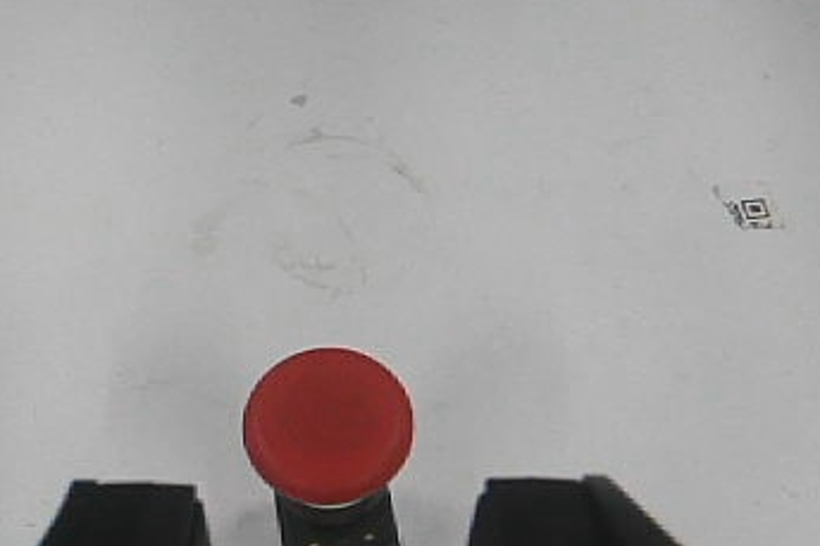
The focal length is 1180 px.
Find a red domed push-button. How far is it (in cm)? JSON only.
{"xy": [327, 418], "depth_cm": 26.5}
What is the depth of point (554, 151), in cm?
41.0
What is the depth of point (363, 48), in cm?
43.9
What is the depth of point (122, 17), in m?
0.449
